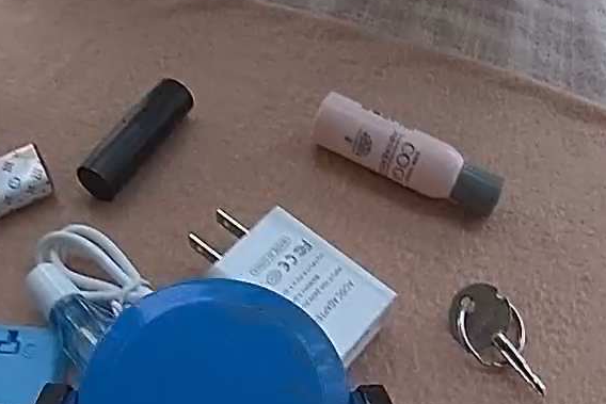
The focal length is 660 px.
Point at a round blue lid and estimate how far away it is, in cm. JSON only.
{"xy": [217, 396], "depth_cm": 10.6}
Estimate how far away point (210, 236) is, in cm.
22.3
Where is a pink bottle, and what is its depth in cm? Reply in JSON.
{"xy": [395, 150], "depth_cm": 22.1}
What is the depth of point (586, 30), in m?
0.29
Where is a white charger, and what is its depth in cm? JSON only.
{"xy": [275, 252], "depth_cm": 19.2}
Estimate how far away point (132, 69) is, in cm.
27.1
